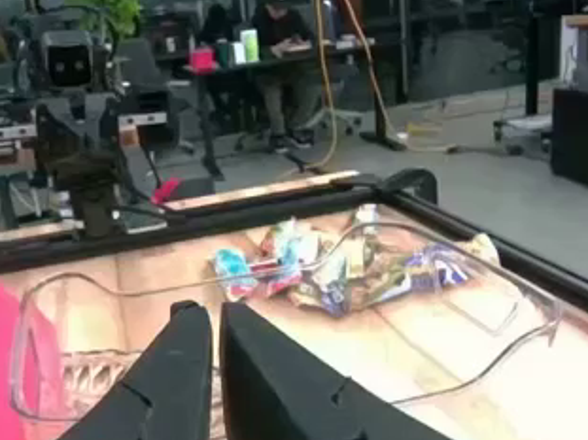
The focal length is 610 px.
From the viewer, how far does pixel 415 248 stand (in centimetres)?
66.6

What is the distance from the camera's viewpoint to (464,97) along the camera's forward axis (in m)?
5.332

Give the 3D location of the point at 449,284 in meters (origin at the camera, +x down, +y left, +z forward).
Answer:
(0.057, -0.131, 0.579)

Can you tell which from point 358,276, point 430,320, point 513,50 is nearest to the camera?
point 430,320

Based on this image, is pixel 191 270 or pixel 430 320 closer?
pixel 430 320

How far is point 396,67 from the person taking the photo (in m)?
5.017

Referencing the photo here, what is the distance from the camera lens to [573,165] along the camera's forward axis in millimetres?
3698

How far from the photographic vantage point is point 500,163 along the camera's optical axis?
4325mm

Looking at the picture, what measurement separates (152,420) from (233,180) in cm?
445.6

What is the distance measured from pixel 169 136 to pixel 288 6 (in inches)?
167.60

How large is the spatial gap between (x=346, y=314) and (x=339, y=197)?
11.70 inches

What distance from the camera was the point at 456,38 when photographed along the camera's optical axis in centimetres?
516.7

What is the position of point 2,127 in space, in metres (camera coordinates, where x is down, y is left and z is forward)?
(-0.085, 0.262, 0.520)

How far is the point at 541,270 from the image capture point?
0.574m

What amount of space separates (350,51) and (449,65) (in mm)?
841

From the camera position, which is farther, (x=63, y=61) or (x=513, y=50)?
(x=513, y=50)

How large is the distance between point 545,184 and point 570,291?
347.1cm

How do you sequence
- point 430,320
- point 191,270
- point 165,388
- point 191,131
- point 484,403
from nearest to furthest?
point 165,388 → point 484,403 → point 430,320 → point 191,270 → point 191,131

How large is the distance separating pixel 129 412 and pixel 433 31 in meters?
5.371

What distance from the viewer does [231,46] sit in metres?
4.443

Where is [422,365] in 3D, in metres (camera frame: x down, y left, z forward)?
(0.103, -0.088, 0.462)

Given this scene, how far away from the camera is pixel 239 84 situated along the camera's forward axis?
4.854 meters
